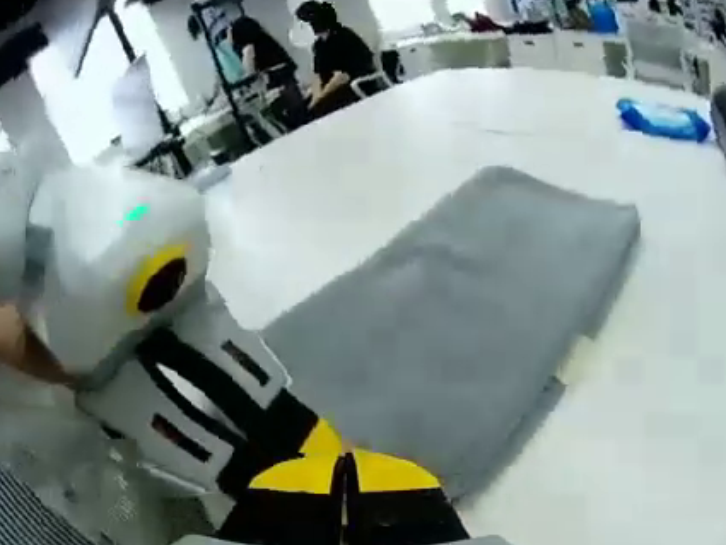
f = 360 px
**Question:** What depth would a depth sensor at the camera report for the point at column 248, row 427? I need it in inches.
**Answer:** 5.5 in

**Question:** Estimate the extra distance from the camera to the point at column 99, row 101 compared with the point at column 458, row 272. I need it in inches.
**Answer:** 107.9 in

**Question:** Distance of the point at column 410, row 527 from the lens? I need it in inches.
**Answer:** 2.5 in

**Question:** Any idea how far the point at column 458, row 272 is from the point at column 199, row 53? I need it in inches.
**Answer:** 187.4 in

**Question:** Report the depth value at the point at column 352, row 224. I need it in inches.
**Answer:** 15.2 in

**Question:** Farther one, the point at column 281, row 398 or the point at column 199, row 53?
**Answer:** the point at column 199, row 53

